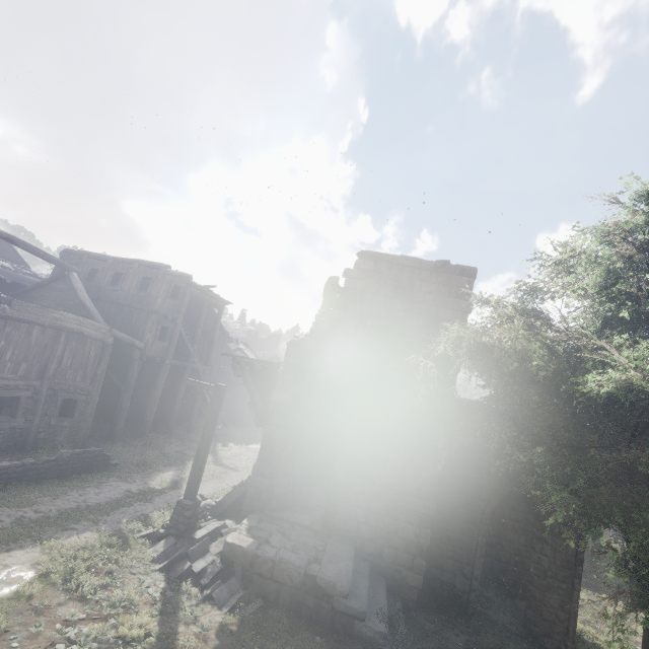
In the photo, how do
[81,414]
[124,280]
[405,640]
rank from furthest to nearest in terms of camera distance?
1. [124,280]
2. [81,414]
3. [405,640]

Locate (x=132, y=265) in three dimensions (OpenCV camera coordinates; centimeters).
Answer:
(-1245, -384, 2102)

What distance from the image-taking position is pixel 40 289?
18812mm

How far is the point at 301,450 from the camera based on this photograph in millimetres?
11719

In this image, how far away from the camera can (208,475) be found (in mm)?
16469

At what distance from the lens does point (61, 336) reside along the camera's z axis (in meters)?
14.5

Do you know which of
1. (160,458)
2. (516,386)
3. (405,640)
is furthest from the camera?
(160,458)

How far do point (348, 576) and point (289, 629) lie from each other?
1.78 metres

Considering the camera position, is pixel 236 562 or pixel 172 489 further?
pixel 172 489

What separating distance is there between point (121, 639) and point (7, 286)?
20876 mm

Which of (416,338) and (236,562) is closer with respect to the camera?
(236,562)

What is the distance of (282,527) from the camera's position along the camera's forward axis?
33.4 feet

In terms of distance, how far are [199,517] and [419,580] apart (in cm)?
713

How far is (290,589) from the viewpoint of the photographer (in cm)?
824

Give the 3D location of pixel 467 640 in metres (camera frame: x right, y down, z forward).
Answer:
(3.94, 8.68, 8.91)

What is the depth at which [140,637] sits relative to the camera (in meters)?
6.06

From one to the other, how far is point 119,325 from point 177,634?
17.9 m

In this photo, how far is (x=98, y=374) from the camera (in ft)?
53.9

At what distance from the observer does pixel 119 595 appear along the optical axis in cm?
691

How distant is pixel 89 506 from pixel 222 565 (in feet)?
16.7

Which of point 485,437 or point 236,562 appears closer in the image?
point 236,562

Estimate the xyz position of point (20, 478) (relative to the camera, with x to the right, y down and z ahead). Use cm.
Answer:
(-1012, 512, 1081)

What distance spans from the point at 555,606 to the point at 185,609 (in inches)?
432
